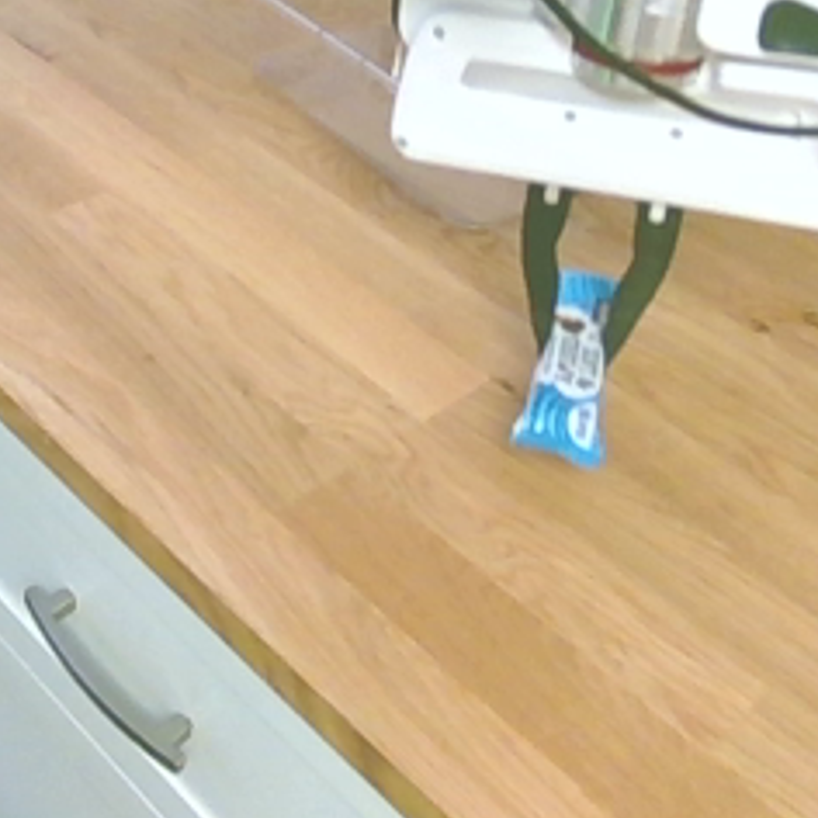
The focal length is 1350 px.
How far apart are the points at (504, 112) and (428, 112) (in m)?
0.03
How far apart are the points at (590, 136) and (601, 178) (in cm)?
2.0
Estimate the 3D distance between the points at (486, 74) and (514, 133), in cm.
2.9
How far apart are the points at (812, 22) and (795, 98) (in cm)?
4.0
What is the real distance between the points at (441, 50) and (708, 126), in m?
0.12
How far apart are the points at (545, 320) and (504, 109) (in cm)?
11.3
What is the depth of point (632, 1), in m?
0.52
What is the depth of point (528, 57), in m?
0.57
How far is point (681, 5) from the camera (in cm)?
51.5
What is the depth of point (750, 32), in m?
0.52
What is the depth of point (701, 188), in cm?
57.6
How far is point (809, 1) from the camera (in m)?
0.51
